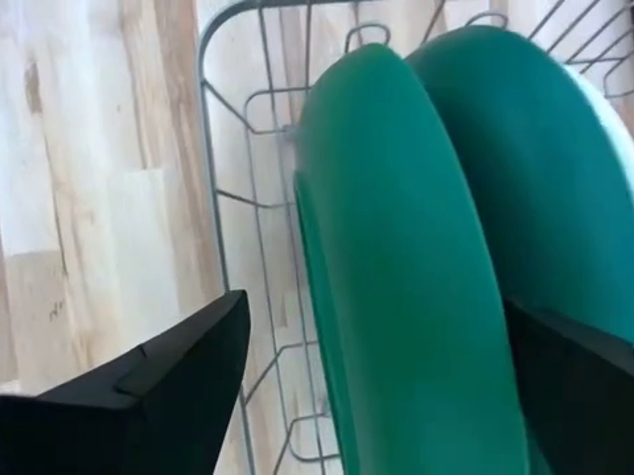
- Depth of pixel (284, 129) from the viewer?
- 367 millimetres
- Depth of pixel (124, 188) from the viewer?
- 363 millimetres
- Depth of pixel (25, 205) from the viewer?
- 359 millimetres
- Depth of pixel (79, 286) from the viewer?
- 359 millimetres
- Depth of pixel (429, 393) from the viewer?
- 93 millimetres
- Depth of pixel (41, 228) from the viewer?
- 359 millimetres
